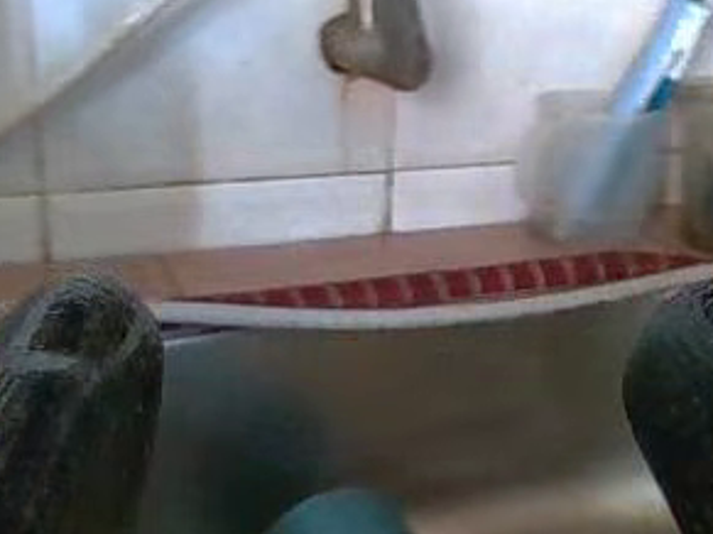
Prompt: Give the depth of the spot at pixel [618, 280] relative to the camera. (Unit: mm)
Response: Estimated at 520 mm.

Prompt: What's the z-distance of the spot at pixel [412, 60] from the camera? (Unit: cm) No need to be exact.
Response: Roughly 45 cm from the viewpoint.

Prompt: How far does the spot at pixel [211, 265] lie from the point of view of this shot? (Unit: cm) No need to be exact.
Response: 50 cm.

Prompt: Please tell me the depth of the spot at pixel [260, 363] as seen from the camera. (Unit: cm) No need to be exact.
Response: About 45 cm.

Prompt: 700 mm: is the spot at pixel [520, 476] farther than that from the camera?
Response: No

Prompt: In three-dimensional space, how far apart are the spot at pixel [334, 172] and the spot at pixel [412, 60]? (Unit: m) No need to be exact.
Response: 0.10 m or so.

